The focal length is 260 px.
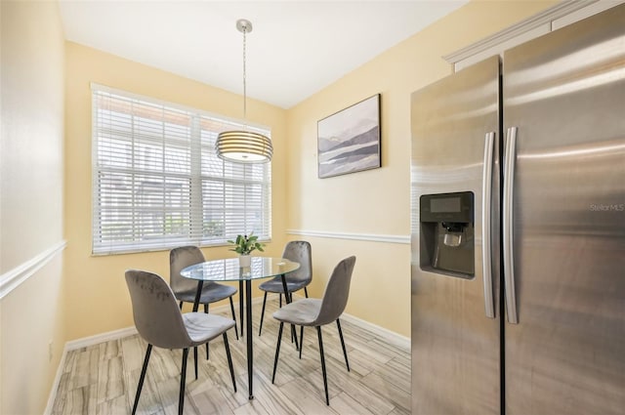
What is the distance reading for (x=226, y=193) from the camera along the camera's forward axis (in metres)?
3.41

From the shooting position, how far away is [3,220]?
986 mm

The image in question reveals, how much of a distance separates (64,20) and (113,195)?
4.92 ft

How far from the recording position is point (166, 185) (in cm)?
294

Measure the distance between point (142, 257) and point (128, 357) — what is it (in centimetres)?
94

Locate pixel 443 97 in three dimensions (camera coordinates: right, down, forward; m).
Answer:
(0.69, -0.58, 1.38)

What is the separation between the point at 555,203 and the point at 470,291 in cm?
51

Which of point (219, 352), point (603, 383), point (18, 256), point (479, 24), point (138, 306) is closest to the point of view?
point (603, 383)

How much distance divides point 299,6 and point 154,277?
2.18m

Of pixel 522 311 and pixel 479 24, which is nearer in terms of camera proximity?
pixel 522 311

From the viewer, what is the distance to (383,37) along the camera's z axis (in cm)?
243

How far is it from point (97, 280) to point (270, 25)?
112 inches

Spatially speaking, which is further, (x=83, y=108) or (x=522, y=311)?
(x=83, y=108)

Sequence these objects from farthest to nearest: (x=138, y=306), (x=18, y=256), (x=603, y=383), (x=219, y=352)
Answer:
(x=219, y=352), (x=138, y=306), (x=18, y=256), (x=603, y=383)

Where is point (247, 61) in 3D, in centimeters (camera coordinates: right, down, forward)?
(-68, -154, 276)

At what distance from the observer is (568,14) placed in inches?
60.0

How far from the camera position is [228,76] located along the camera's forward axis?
3.07 meters

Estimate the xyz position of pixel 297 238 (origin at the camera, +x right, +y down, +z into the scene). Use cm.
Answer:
(-22, 45, 381)

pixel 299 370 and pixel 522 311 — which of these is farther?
pixel 299 370

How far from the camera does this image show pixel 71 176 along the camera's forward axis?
94.9 inches

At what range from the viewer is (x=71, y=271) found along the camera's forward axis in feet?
7.90

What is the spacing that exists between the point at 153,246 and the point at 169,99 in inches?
65.3

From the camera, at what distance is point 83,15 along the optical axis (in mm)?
2135
